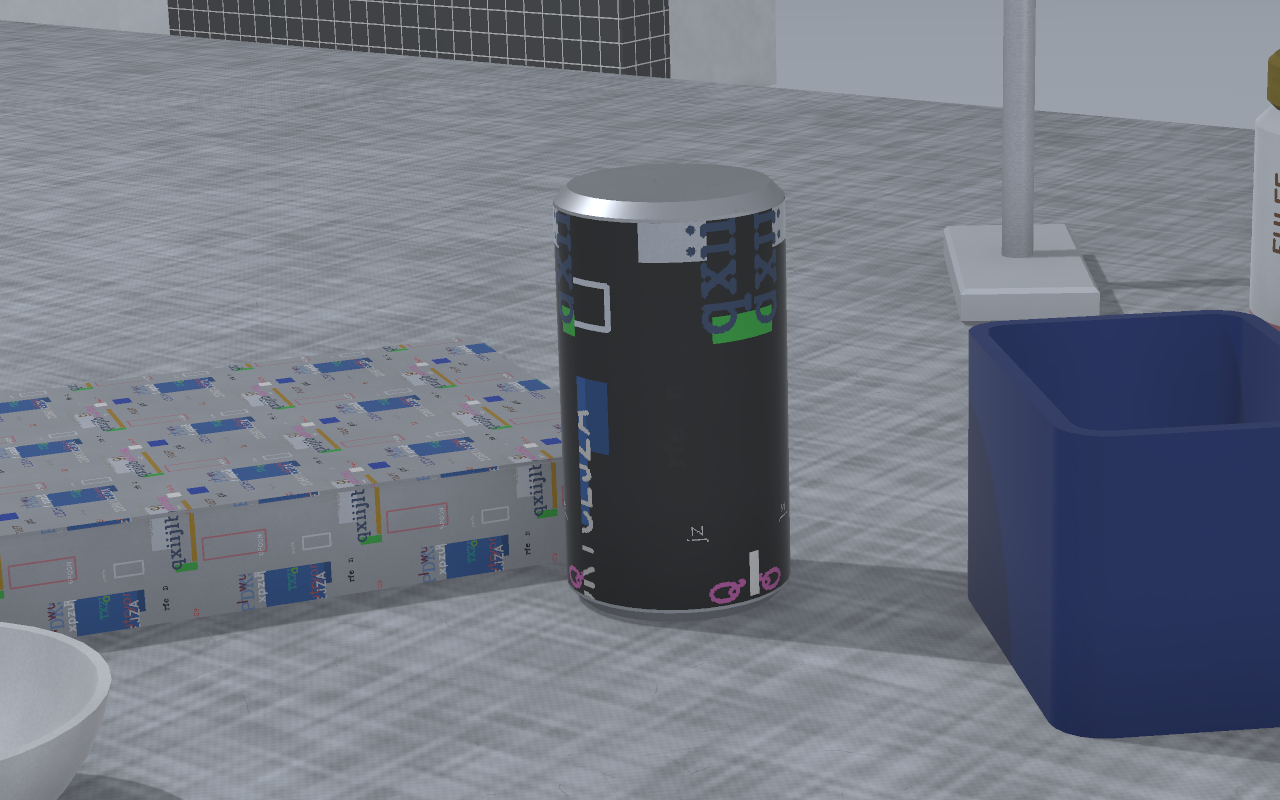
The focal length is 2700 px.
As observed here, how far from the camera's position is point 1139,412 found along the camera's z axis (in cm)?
78.3

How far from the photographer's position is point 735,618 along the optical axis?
0.774 metres

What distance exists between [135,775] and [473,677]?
0.333ft

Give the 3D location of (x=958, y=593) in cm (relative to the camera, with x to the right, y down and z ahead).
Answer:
(9.3, 5.6, 78.9)

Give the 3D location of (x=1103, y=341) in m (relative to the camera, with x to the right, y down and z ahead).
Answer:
(0.133, -0.017, 0.776)

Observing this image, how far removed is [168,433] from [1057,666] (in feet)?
1.030

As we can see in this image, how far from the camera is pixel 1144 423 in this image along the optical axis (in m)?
0.784

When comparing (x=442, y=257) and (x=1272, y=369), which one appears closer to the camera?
(x=1272, y=369)

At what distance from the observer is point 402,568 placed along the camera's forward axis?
808 mm

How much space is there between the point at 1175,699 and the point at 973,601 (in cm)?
10.6

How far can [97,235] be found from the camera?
52.13 inches

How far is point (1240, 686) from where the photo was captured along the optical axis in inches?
26.84

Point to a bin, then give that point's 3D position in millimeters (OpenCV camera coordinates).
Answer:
(1130, 521), at (121, 30, 667)

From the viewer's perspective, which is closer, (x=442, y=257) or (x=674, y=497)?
(x=674, y=497)

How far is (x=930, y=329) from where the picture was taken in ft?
3.591

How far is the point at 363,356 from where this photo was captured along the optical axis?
3.103 feet

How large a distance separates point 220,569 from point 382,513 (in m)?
0.051

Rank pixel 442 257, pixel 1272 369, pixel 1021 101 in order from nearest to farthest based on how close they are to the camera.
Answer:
1. pixel 1272 369
2. pixel 1021 101
3. pixel 442 257
